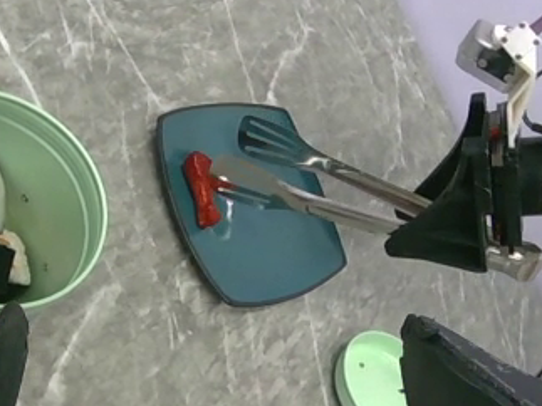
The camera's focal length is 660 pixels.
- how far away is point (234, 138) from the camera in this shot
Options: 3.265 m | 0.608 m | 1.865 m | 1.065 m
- 0.608 m
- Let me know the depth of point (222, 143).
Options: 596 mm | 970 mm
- 596 mm
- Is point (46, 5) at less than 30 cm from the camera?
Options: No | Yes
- No
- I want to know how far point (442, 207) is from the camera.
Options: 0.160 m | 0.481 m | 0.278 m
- 0.481 m
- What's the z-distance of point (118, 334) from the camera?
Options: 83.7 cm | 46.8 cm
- 46.8 cm
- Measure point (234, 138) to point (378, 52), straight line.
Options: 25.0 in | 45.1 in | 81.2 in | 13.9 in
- 13.9 in
